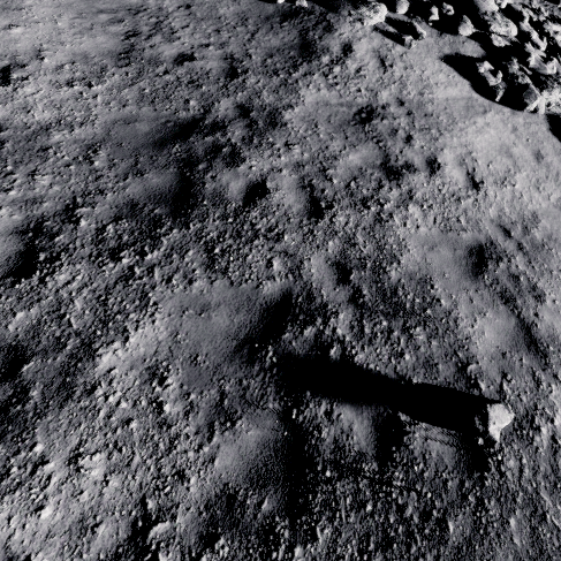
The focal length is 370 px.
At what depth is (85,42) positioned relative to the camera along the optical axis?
7.61 meters

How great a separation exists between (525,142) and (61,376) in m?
11.7

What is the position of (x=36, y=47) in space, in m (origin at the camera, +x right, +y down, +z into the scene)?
(-4.61, -4.42, 7.14)

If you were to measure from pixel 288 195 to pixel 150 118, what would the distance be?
301cm

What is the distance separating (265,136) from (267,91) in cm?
161

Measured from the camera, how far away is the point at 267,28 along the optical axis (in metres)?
9.32

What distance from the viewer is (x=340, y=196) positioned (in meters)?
6.56

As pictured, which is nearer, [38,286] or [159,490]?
[159,490]

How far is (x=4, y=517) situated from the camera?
307cm

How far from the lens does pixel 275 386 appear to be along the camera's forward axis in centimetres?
434

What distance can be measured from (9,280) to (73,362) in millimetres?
1367

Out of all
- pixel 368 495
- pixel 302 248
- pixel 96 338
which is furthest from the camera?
pixel 302 248

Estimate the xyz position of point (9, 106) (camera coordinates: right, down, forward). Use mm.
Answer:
(-4437, -2867, 6225)

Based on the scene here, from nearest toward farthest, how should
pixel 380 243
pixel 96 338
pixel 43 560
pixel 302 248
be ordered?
pixel 43 560 < pixel 96 338 < pixel 302 248 < pixel 380 243

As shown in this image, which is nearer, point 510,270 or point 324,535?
point 324,535

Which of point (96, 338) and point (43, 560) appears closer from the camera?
point (43, 560)

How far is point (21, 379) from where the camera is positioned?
378 centimetres

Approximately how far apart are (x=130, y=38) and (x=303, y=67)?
3818 mm

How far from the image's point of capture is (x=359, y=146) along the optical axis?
7.56m

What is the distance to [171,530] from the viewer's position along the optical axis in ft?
10.9

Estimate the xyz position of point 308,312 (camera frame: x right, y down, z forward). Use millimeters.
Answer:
(387, 436, 5024)

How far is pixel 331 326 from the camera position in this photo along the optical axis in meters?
4.97

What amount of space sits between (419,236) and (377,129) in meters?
3.06
